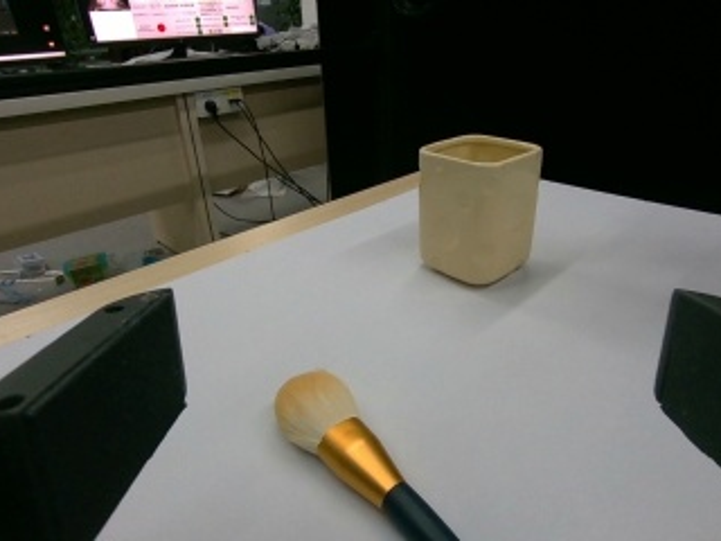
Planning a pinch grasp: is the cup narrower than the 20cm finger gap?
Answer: yes
